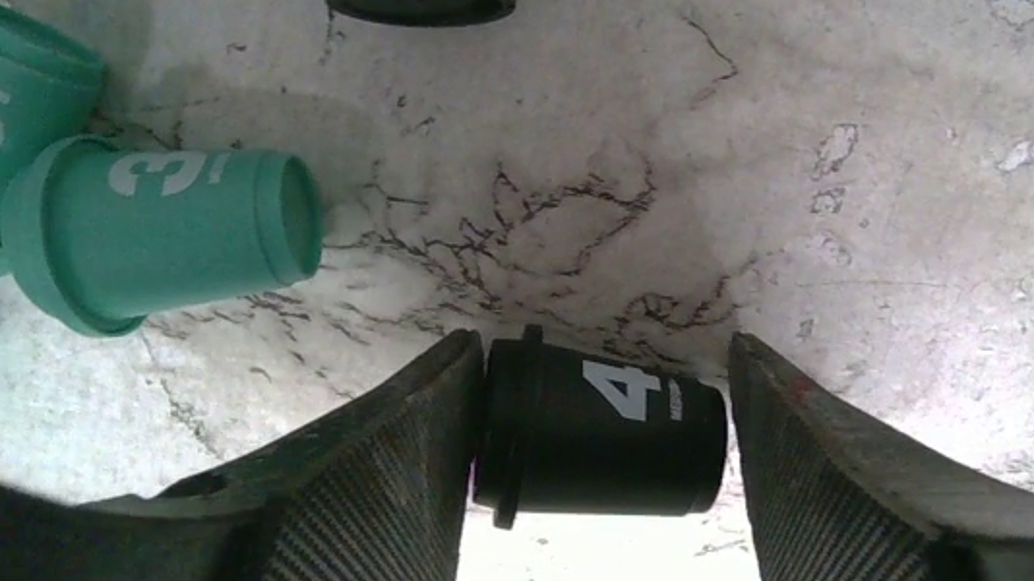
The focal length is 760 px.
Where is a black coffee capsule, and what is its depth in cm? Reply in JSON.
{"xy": [595, 436], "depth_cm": 12.9}
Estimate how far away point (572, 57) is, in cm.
13.9
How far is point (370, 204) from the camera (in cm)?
15.0
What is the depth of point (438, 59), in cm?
14.1
